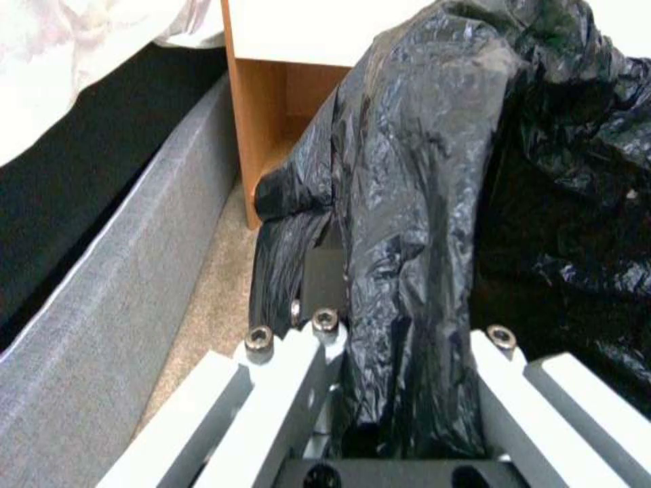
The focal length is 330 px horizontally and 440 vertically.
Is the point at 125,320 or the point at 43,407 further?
the point at 125,320

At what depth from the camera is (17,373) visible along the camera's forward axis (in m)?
0.30

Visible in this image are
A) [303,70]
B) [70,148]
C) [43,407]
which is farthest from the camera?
[303,70]

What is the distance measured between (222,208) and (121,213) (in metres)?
0.29

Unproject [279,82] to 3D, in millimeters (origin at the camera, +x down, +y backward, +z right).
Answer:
(-281, -772, -105)

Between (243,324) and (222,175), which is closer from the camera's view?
(243,324)

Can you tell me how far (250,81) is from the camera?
60.5 centimetres

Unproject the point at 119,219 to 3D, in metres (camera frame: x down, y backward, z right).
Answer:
(-0.023, -0.434, -0.269)

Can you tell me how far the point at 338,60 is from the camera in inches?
16.74

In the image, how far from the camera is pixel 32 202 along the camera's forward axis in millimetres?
329

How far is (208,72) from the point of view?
67.4 centimetres

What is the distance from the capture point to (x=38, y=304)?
1.130 ft

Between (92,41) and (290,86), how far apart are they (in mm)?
569

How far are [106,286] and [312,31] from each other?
0.33 m

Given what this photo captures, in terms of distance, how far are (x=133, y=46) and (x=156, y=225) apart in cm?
18.6

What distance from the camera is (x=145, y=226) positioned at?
0.44 meters

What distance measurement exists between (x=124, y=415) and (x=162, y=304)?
0.12 m

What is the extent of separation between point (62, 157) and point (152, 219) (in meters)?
0.12

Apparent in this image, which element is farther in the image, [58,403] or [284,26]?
[284,26]

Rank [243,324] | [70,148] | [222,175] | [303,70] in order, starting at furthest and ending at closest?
[303,70]
[222,175]
[243,324]
[70,148]

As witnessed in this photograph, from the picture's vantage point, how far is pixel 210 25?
21.39 inches

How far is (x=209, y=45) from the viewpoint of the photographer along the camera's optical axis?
21.43 inches

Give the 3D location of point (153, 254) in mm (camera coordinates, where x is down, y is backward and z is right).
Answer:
(12, -466, -240)
